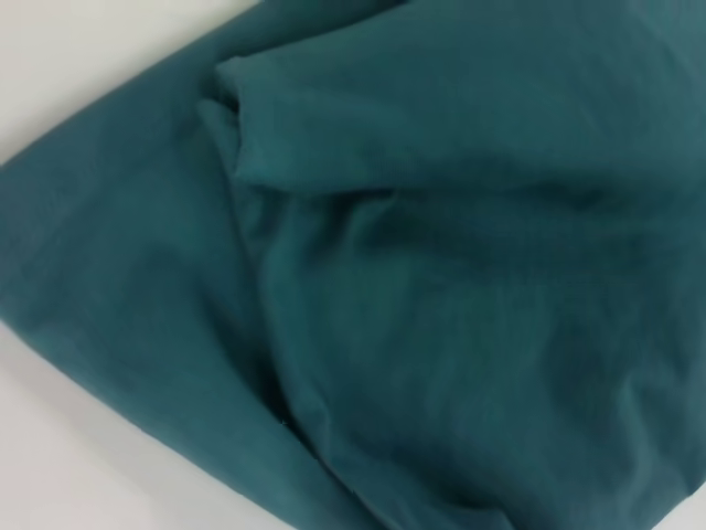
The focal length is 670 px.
> From this vantage point, how far off is the surface at [413, 322]? [cm]
21.2 cm
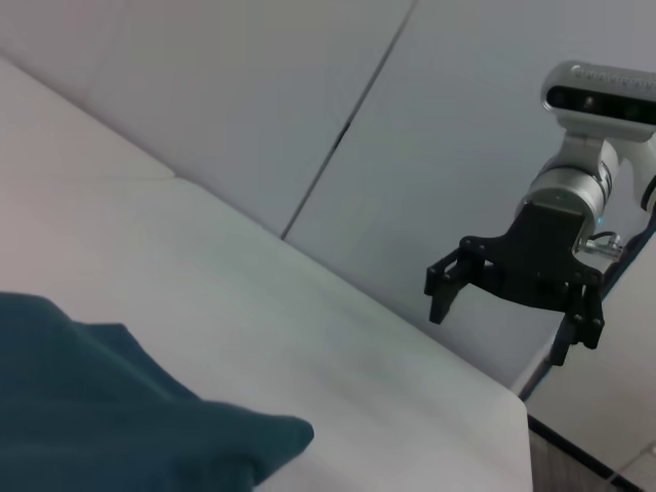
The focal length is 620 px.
> From this vantage point, how far off is the surface at [590, 374]? [cm]
241.7 cm
